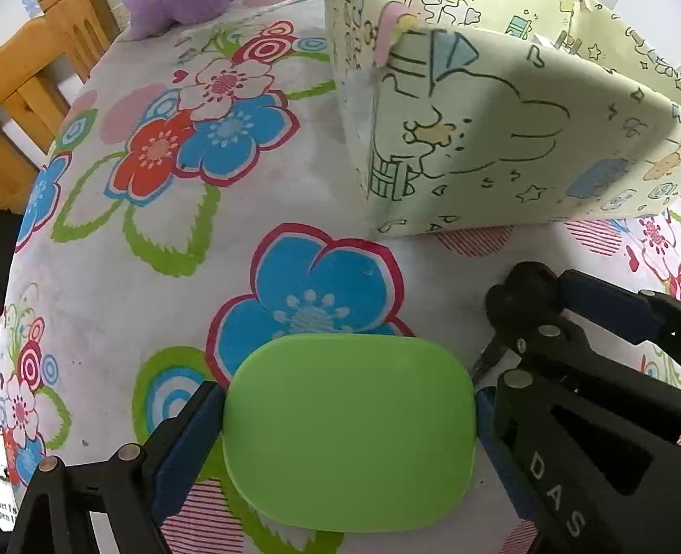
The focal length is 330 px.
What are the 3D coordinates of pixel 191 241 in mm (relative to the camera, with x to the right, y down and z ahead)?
(-70, -17, 140)

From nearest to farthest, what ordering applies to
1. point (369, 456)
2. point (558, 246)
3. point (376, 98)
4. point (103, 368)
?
point (376, 98), point (369, 456), point (103, 368), point (558, 246)

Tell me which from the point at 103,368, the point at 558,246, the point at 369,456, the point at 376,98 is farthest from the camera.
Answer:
the point at 558,246

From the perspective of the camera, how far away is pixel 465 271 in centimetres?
13.4

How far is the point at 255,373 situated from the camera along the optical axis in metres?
0.106

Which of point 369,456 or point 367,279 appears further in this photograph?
point 367,279

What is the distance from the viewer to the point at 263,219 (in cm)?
14.3

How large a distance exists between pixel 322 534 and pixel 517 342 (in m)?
0.102

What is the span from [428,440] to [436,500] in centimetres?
2.3

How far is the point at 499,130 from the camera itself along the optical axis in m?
0.076

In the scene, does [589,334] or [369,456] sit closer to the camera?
[369,456]

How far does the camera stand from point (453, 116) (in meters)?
0.072

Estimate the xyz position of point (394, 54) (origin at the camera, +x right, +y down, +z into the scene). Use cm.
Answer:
(1.1, -4.8, 5.7)

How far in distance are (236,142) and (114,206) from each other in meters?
0.080

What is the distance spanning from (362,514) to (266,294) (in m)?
0.093

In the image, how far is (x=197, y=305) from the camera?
0.423 feet

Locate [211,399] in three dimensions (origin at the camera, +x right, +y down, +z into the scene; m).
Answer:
(-0.044, 0.040, 0.097)

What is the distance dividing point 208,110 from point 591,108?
0.200 meters

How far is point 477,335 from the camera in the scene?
12.4 centimetres

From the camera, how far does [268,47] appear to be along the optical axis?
0.666 ft

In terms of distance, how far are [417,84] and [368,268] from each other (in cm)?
8.2

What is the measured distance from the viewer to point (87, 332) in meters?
0.124
